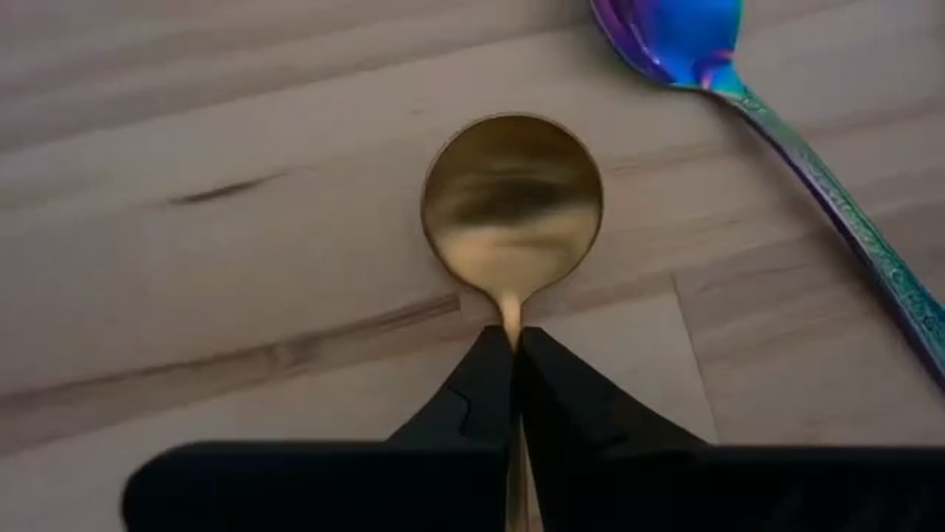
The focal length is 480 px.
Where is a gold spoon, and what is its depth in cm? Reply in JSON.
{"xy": [511, 200], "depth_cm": 10.7}
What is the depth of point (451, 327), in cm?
11.2
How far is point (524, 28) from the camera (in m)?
0.122
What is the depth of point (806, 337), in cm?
11.6
